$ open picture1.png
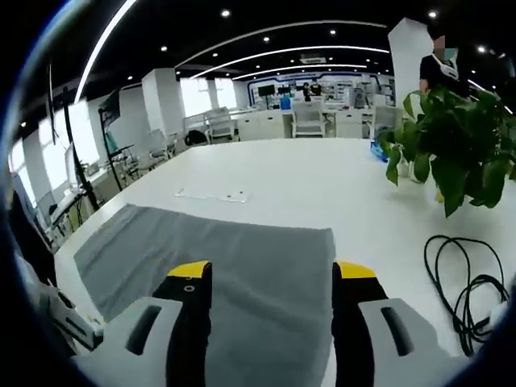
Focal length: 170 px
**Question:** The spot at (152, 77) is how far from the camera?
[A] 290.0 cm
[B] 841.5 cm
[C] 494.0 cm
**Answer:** A

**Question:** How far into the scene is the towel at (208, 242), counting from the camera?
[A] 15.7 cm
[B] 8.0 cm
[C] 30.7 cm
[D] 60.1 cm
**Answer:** C

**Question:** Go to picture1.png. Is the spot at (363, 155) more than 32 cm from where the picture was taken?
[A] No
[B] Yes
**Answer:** B

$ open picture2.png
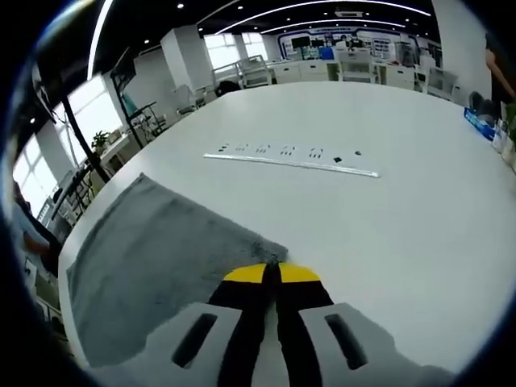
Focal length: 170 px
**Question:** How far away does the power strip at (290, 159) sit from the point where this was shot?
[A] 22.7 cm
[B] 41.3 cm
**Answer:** A

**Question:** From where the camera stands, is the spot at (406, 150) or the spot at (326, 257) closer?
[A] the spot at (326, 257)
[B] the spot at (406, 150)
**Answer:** A

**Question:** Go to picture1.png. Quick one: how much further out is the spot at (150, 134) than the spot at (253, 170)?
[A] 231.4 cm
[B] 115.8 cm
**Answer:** A

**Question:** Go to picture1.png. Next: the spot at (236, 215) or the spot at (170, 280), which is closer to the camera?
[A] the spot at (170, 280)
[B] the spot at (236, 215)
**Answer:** A

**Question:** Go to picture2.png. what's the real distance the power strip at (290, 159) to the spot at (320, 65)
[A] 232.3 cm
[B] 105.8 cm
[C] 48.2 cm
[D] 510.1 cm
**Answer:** A

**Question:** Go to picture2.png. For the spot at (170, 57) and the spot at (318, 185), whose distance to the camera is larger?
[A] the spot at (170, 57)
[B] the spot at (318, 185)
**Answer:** A

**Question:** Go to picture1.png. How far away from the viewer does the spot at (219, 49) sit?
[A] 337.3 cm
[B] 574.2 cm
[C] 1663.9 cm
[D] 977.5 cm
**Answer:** A

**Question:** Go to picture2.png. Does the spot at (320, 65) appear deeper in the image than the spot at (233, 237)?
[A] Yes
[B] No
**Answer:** A

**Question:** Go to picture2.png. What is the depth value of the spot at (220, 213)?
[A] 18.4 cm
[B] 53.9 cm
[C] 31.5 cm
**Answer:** A

